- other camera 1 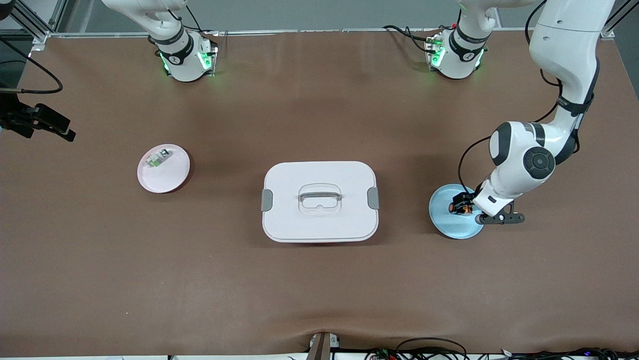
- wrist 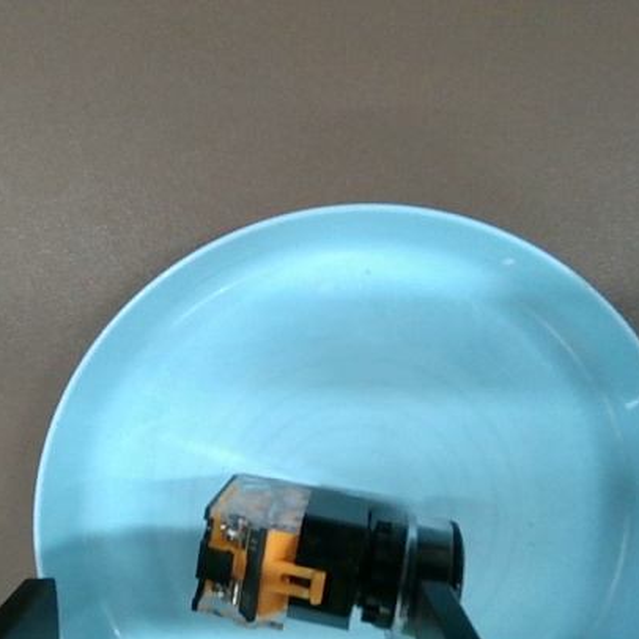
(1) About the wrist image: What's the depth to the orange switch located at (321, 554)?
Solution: That's 15.7 centimeters.
